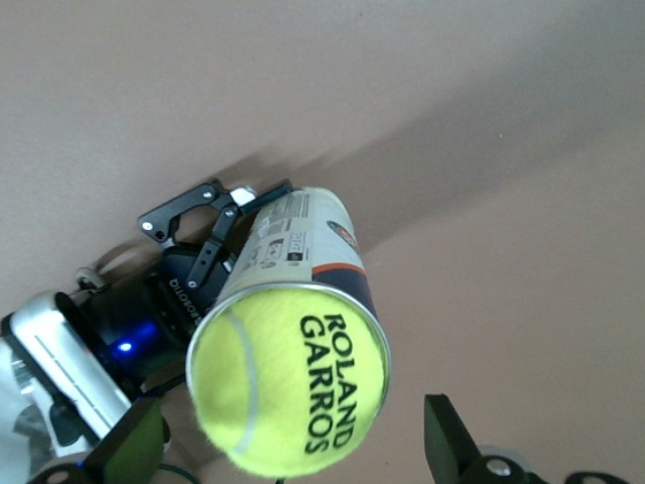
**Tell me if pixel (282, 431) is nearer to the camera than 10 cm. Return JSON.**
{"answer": false}

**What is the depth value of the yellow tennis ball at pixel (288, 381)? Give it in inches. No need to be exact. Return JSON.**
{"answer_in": 5}

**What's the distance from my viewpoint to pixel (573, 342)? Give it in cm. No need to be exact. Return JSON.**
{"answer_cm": 41}

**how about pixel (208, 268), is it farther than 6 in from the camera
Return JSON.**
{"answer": true}

